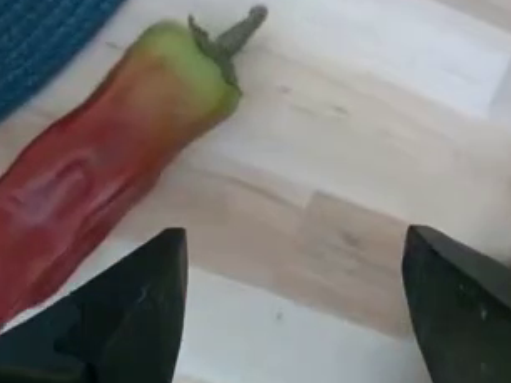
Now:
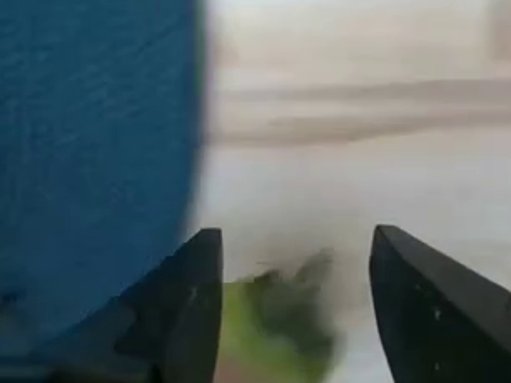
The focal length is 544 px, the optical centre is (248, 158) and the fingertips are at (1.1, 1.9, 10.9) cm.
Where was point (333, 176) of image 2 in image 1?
out of view
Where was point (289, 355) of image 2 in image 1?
[215, 77]
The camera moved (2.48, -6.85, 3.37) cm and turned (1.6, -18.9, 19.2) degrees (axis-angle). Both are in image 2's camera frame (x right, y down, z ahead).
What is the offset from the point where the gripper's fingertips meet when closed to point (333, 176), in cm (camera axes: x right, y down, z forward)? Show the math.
Same point in image 1: out of view, so can't triangulate
Depth by eye ≈ 14.2 cm
Right of the camera = (x − centre x) × depth ÷ focal length = (333 − 248) × 14.2 ÷ 544 = 2.2 cm
Down from the camera = (y − centre y) × depth ÷ focal length = (176 − 158) × 14.2 ÷ 544 = 0.5 cm
From the fingertips = (right, down, depth) − fingertips = (2.2, 0.5, 14.2) − (1.1, 1.9, 10.9) = (1.1, -1.4, 3.3) cm
Is that point where the fingertips would close? no
